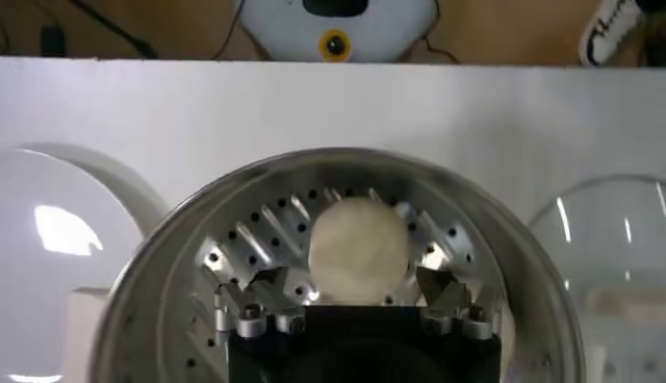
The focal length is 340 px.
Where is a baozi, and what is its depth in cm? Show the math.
Position in the image: (361, 245)
Edge pixels: (309, 250), (409, 250)
Apparent span = 409 - 309 = 100 px
True span ≈ 6.9 cm
Depth = focal length · true span / apparent span = 340 · 6.9 / 100 = 23.5 cm
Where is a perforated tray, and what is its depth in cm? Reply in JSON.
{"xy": [239, 245], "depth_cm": 26.1}
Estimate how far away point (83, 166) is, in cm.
39.6
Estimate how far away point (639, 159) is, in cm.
42.4
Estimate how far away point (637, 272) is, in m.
0.43
